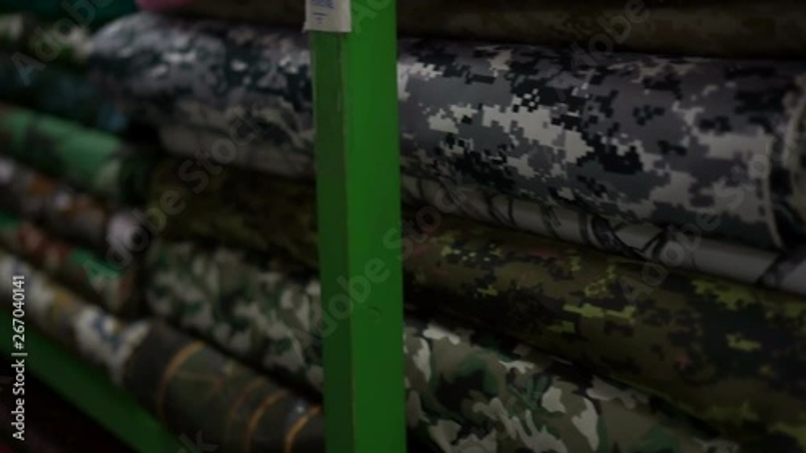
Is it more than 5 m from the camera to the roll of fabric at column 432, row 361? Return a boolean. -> false
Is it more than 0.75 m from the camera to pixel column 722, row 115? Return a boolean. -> true
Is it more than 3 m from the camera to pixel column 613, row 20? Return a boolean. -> false
